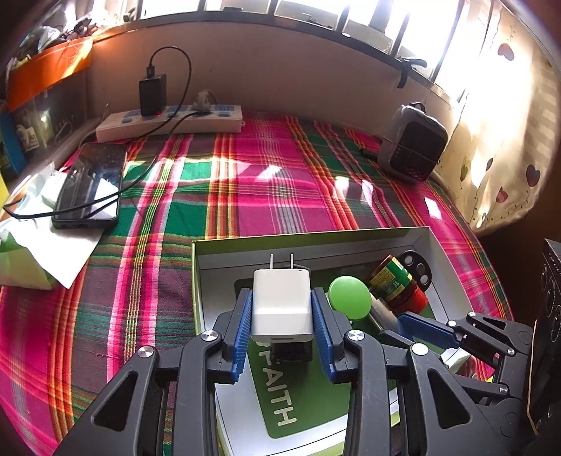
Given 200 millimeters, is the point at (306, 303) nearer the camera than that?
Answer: yes
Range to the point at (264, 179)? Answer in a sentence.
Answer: The point at (264, 179) lies at roughly 240 millimeters from the camera.
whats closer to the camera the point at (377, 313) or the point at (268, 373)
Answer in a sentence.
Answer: Between the point at (377, 313) and the point at (268, 373), the one that comes first in depth is the point at (268, 373).
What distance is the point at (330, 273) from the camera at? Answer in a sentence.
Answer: Relative to the camera, the point at (330, 273) sits at a depth of 182 millimeters.
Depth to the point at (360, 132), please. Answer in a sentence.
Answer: Judging by eye, the point at (360, 132) is 448 millimeters from the camera.
